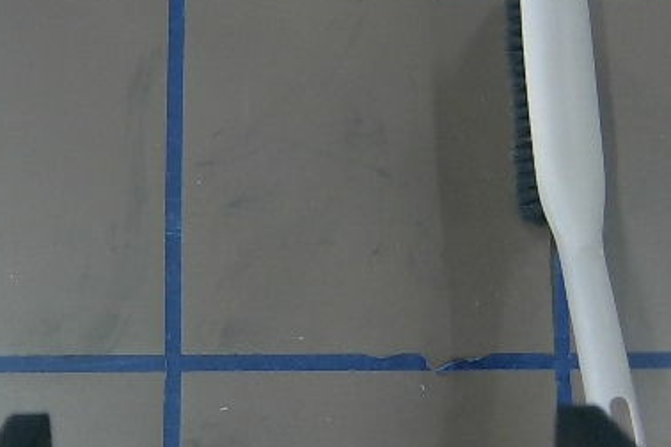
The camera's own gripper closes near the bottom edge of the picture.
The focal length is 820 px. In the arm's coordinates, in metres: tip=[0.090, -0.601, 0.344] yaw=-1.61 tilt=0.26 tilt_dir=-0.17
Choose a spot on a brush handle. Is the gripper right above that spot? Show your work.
Brush handle: pixel (556, 6)
Spot straight below the gripper: (241, 320)
Offset right in the image ≈ 0.182 m
Offset up in the image ≈ 0.178 m
Image right, in the arm's axes = (cos(yaw), sin(yaw)) = (cos(-1.61), sin(-1.61)) = (-0.039, -0.999)
Image up, in the arm's axes = (-sin(yaw), cos(yaw)) = (0.999, -0.039)
Move = offset right × image right + offset up × image up = 0.182 × (-0.039, -0.999) + 0.178 × (0.999, -0.039) = (0.171, -0.189) m
Target = tip + move = (0.090, -0.601) + (0.171, -0.189) = (0.261, -0.790) m
Length of the move = √(0.171² + (-0.189)²) = 0.255 m
Lined up (within 0.02 m)? 0.255 ≥ 0.02, so no
